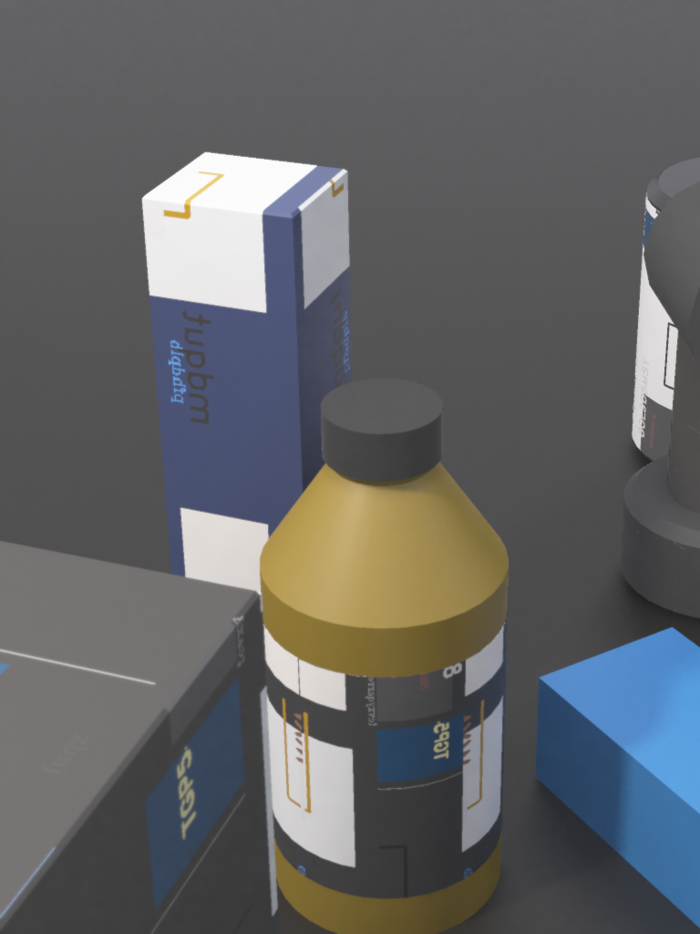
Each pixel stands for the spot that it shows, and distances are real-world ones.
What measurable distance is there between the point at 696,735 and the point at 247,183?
0.638ft

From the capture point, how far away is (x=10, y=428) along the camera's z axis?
29.69 inches

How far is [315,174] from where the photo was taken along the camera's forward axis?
0.478 meters

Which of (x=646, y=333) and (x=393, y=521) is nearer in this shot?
(x=393, y=521)

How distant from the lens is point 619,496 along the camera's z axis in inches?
27.36

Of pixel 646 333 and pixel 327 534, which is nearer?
pixel 327 534

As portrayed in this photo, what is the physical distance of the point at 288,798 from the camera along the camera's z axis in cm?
48.3

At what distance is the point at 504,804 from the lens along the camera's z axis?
0.538m

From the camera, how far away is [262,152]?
1.048 meters

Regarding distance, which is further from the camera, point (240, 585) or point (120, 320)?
point (120, 320)

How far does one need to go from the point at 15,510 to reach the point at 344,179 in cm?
26.4

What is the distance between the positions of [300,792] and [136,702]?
0.186m

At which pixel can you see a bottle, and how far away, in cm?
[386, 676], 44.7 cm

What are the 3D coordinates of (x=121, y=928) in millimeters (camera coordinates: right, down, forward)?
(-37, 74, 293)

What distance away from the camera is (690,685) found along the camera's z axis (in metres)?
0.526

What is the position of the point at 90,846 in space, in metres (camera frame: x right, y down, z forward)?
(-0.039, 0.057, 0.277)

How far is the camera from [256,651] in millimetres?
330
